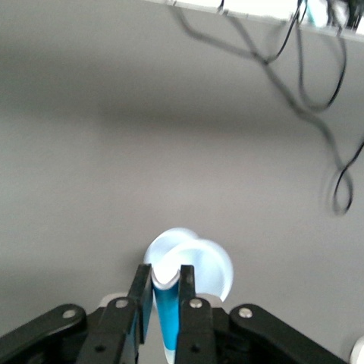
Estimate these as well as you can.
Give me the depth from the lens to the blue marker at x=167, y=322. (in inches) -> 6.3 inches
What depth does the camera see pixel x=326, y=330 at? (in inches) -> 19.0 inches
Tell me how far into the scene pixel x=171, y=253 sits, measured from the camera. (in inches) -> 13.8 inches
